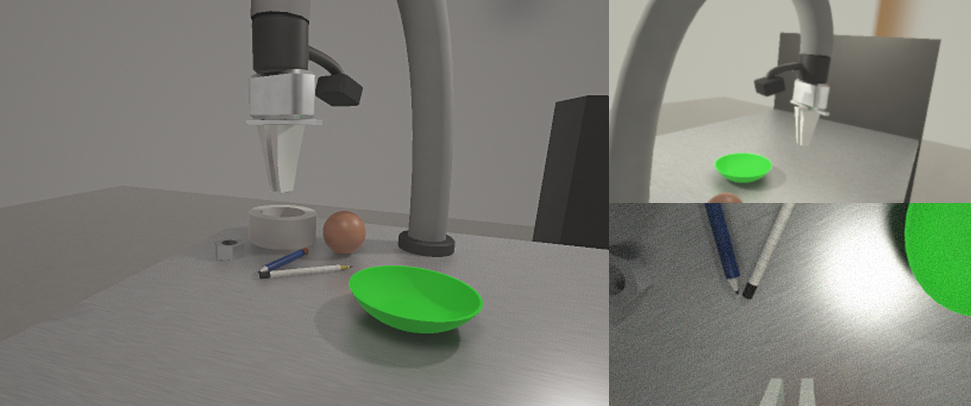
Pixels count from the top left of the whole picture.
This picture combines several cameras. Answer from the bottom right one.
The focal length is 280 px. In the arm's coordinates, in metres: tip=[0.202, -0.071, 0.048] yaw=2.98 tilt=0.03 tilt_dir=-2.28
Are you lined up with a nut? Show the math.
Nut: at (631, 271)
Where the gripper would land: (800, 300)
Offset right in the picture ≈ -0.119 m
Offset up in the picture ≈ 0.032 m
Picture right, in the arm's axes = (cos(yaw), sin(yaw)) = (cos(2.98), sin(2.98)) = (-0.987, 0.161)
Picture up, in the arm's axes = (-sin(yaw), cos(yaw)) = (-0.161, -0.987)
Move = offset right × picture right + offset up × picture up = -0.119 × (-0.987, 0.161) + 0.032 × (-0.161, -0.987) = (0.112, -0.051) m
New position = tip + move = (0.202, -0.071) + (0.112, -0.051) = (0.314, -0.122) m
Distance to move = √(0.112² + (-0.051)²) = 0.123 m
Lined up (within 0.02 m)? 0.123 ≥ 0.02, so no
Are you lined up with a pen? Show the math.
Pen: at (781, 220)
Where the gripper would land: (800, 300)
Offset right in the picture ≈ -0.012 m
Offset up in the picture ≈ 0.065 m
Picture right, in the arm's axes = (cos(yaw), sin(yaw)) = (cos(2.98), sin(2.98)) = (-0.987, 0.161)
Picture up, in the arm's axes = (-sin(yaw), cos(yaw)) = (-0.161, -0.987)
Move = offset right × picture right + offset up × picture up = -0.012 × (-0.987, 0.161) + 0.065 × (-0.161, -0.987) = (0.001, -0.066) m
New position = tip + move = (0.202, -0.071) + (0.001, -0.066) = (0.203, -0.137) m
Distance to move = √(0.001² + (-0.066)²) = 0.066 m
Lined up (within 0.02 m)? 0.066 ≥ 0.02, so no
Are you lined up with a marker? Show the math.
Marker: at (714, 210)
Where the gripper would land: (800, 300)
Offset right in the picture ≈ -0.057 m
Offset up in the picture ≈ 0.073 m
Picture right, in the arm's axes = (cos(yaw), sin(yaw)) = (cos(2.98), sin(2.98)) = (-0.987, 0.161)
Picture up, in the arm's axes = (-sin(yaw), cos(yaw)) = (-0.161, -0.987)
Move = offset right × picture right + offset up × picture up = -0.057 × (-0.987, 0.161) + 0.073 × (-0.161, -0.987) = (0.045, -0.081) m
New position = tip + move = (0.202, -0.071) + (0.045, -0.081) = (0.247, -0.152) m
Distance to move = √(0.045² + (-0.081)²) = 0.093 m
Lined up (within 0.02 m)? 0.093 ≥ 0.02, so no
